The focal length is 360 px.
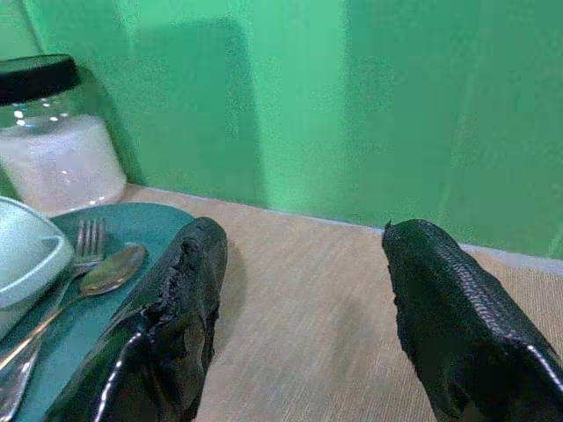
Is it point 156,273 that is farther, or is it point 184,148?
point 184,148

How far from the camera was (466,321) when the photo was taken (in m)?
0.062

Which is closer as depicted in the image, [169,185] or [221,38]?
[221,38]

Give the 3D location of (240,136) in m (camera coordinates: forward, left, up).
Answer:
(0.324, 0.037, 0.064)

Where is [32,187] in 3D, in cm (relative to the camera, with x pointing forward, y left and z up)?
(34.0, 23.9, 1.9)

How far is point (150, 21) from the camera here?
0.307m

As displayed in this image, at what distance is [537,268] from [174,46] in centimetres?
33.5

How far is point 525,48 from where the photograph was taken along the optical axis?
0.201 meters

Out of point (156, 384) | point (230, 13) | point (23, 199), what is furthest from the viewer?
point (23, 199)

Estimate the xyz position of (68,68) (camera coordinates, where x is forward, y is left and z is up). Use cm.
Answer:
(32.4, 19.5, 12.7)

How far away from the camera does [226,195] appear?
370mm

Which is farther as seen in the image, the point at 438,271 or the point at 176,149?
the point at 176,149

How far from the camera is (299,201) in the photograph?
33.0cm

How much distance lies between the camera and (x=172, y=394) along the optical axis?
65mm

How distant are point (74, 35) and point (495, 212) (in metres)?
0.414

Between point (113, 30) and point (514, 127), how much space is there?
0.340 metres

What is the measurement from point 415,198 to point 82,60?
1.162ft

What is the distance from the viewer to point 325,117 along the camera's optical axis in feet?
0.909

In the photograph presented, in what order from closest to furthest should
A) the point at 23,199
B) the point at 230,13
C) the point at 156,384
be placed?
the point at 156,384, the point at 230,13, the point at 23,199

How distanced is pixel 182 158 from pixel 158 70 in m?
0.087

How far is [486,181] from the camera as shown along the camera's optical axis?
24.6 cm

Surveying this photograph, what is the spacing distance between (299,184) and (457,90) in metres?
0.145

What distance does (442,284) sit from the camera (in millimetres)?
69
